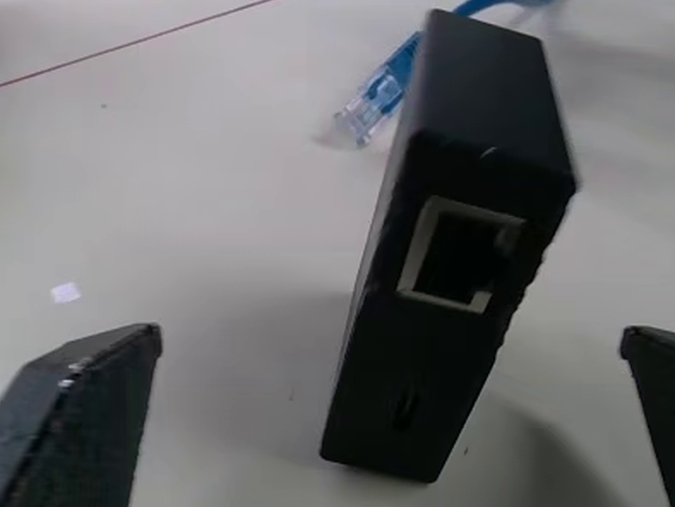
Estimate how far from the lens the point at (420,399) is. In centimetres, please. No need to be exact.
Estimated at 9 cm.
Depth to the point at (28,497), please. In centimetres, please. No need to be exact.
Approximately 6 cm.
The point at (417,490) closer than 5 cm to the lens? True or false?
False.
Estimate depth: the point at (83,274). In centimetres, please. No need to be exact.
Depth: 13 cm.
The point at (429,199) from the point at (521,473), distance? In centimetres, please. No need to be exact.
It comes to 5 cm.
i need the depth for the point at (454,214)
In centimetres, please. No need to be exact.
It's 8 cm away.
